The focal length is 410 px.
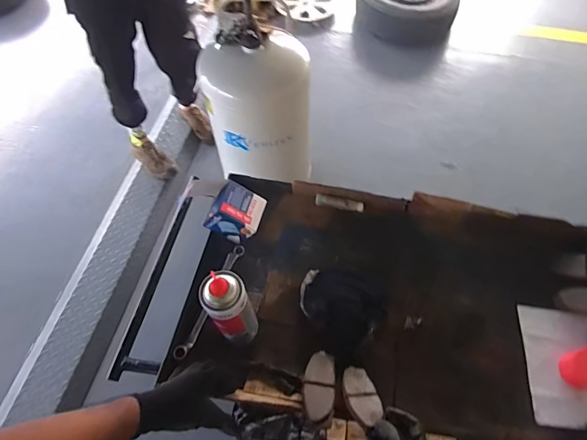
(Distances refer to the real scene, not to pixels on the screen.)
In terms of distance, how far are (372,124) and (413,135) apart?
250 millimetres

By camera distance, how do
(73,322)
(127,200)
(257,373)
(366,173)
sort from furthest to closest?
(366,173) > (127,200) > (73,322) > (257,373)

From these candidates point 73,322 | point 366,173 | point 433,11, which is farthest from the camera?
point 433,11

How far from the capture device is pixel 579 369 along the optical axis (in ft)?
2.34

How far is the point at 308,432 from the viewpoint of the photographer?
1.31 meters

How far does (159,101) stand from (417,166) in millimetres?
1449

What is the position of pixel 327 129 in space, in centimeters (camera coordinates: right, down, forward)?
(20.0, -52.6, 235.2)

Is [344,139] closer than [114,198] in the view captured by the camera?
No

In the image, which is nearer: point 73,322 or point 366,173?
point 73,322

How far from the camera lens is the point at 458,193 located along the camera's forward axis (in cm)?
197.3

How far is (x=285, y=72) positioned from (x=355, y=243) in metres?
0.76

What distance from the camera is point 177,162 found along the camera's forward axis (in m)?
2.06

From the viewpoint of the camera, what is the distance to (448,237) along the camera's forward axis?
836 mm

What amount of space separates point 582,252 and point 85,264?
1792 millimetres

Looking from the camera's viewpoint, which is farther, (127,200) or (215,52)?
(127,200)

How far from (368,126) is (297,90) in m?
1.01

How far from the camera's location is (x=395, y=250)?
857mm

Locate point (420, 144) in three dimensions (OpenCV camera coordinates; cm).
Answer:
(70.4, -41.8, 220.0)

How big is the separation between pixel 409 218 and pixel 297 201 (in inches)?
9.80

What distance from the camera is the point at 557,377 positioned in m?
0.73

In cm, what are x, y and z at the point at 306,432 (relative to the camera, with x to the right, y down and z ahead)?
(4.5, 68.5, 131.0)

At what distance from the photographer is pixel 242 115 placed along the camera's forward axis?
1447mm

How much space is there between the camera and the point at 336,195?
2.948ft
